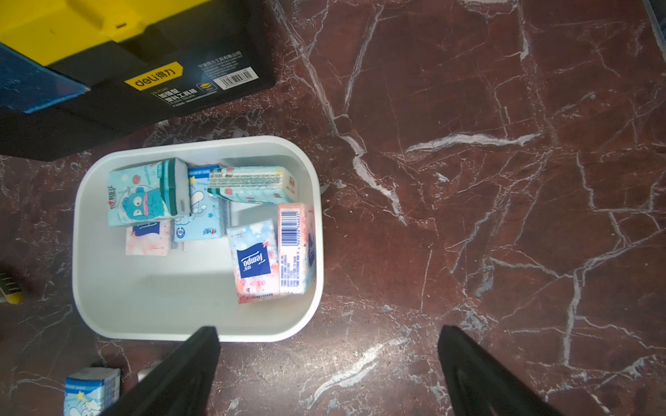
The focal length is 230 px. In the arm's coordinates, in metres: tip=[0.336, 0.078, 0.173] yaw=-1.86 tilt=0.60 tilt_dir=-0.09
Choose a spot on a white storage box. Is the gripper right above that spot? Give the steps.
White storage box: pixel (139, 296)
Spot straight below the gripper: (348, 274)
Error right in the picture ≈ -0.236 m
Error up in the picture ≈ -0.027 m
Picture right, in the arm's axes = (cos(yaw), sin(yaw)) = (cos(-1.86), sin(-1.86)) = (-0.285, -0.958)
Picture up, in the arm's axes = (-sin(yaw), cos(yaw)) = (0.958, -0.285)
Move = error right · picture right + error up · picture up = -0.236 · (-0.285, -0.958) + (-0.027) · (0.958, -0.285) = (0.041, 0.234) m
Goal = tip + move = (0.336, 0.078) + (0.041, 0.234) = (0.377, 0.312) m
Length of the move = √(0.041² + 0.234²) = 0.238 m
Lined up (within 0.02 m)? 0.238 ≥ 0.02, so no
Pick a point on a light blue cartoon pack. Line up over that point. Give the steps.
Light blue cartoon pack: pixel (149, 191)
Spot straight below the gripper: (348, 274)
Error right in the picture ≈ -0.189 m
Error up in the picture ≈ 0.076 m
Picture right, in the arm's axes = (cos(yaw), sin(yaw)) = (cos(-1.86), sin(-1.86)) = (-0.285, -0.958)
Picture up, in the arm's axes = (-sin(yaw), cos(yaw)) = (0.958, -0.285)
Move = error right · picture right + error up · picture up = -0.189 · (-0.285, -0.958) + 0.076 · (0.958, -0.285) = (0.127, 0.159) m
Goal = tip + move = (0.336, 0.078) + (0.127, 0.159) = (0.463, 0.237) m
Length of the move = √(0.127² + 0.159²) = 0.203 m
Lined up to begin with (within 0.02 m)? 0.203 ≥ 0.02, so no
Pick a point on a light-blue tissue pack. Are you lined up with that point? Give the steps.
Light-blue tissue pack: pixel (206, 223)
Spot straight below the gripper: (348, 274)
Error right in the picture ≈ -0.147 m
Error up in the picture ≈ 0.050 m
Picture right, in the arm's axes = (cos(yaw), sin(yaw)) = (cos(-1.86), sin(-1.86)) = (-0.285, -0.958)
Picture up, in the arm's axes = (-sin(yaw), cos(yaw)) = (0.958, -0.285)
Move = error right · picture right + error up · picture up = -0.147 · (-0.285, -0.958) + 0.050 · (0.958, -0.285) = (0.090, 0.127) m
Goal = tip + move = (0.336, 0.078) + (0.090, 0.127) = (0.426, 0.205) m
Length of the move = √(0.090² + 0.127²) = 0.156 m
Lined up (within 0.02 m)? 0.156 ≥ 0.02, so no
